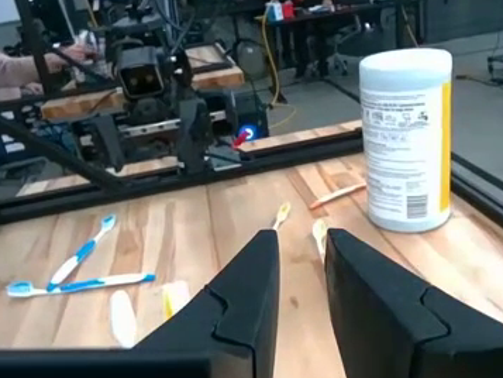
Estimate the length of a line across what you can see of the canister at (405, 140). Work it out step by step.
Actual size ≈ 10.3 cm
Endpoints: (364, 140), (451, 140)
Size in the image = 451 - 364 = 87 px
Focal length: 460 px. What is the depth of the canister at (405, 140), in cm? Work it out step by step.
Distance from the camera = focal length * actual size / size in the image = 460 * 10.3 / 87 = 54.5 cm
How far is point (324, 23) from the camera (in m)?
4.336
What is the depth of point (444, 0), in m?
4.800
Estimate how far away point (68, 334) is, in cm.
49.5
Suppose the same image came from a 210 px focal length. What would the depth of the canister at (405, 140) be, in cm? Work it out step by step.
Distance from the camera = focal length * actual size / size in the image = 210 * 10.3 / 87 = 24.9 cm
